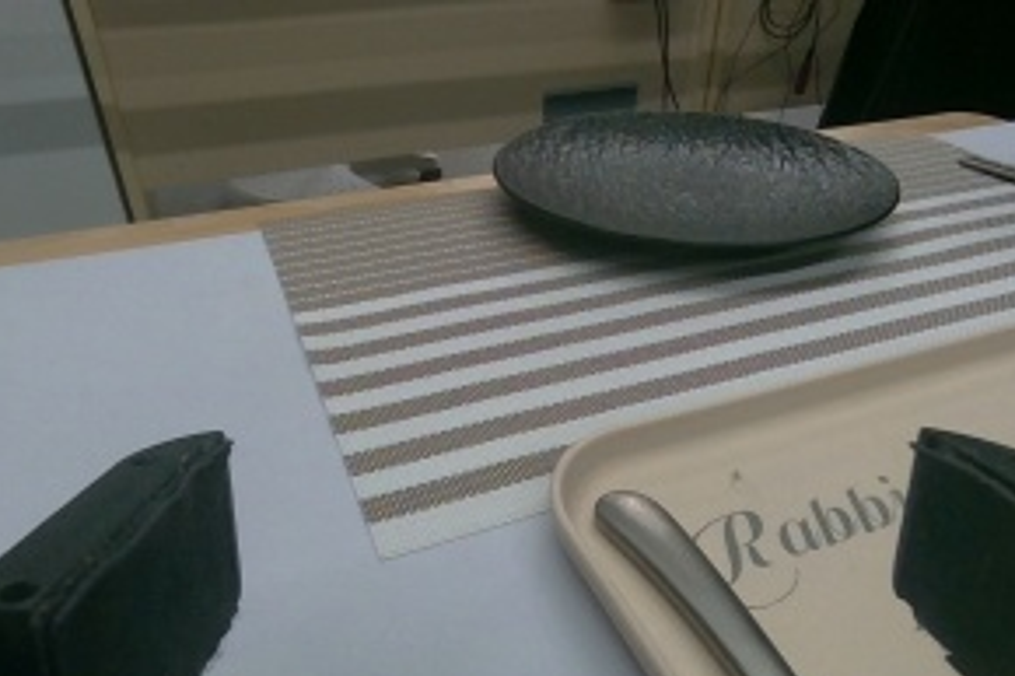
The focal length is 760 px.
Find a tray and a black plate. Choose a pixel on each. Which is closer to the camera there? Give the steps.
Tray: pixel (775, 467), depth ≈ 23.3 cm
Black plate: pixel (687, 180), depth ≈ 42.0 cm
Depths: 23.3 < 42.0
Answer: tray
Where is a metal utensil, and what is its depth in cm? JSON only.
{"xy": [635, 520], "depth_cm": 20.6}
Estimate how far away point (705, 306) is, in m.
0.322
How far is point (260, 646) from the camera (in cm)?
18.5
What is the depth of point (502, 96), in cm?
146.5
